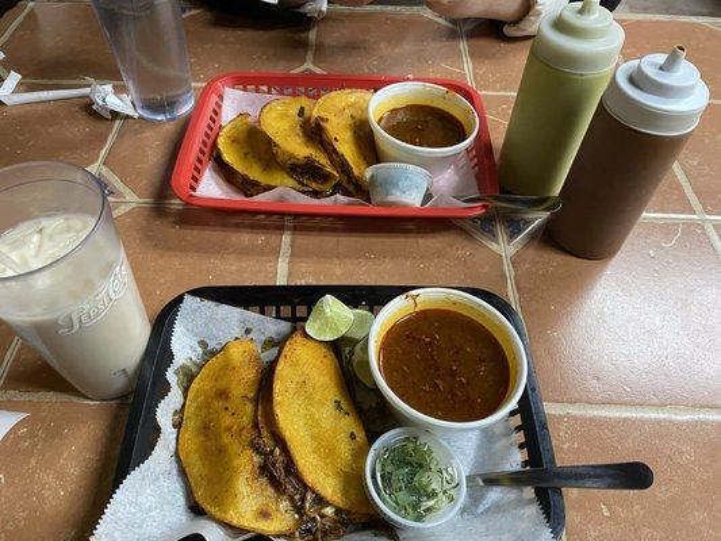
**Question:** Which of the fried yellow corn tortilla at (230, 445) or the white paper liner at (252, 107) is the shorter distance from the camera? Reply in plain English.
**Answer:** Of the fried yellow corn tortilla at (230, 445) and the white paper liner at (252, 107), the one in front from the camera's view is the fried yellow corn tortilla.

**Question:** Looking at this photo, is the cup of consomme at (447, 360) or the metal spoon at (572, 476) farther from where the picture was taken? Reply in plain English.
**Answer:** Of the pair the cup of consomme at (447, 360) and the metal spoon at (572, 476), the one farther out is the cup of consomme.

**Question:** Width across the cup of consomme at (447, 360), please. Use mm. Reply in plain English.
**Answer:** To fit around the cup of consomme at (447, 360), the fingers should spread 112 mm.

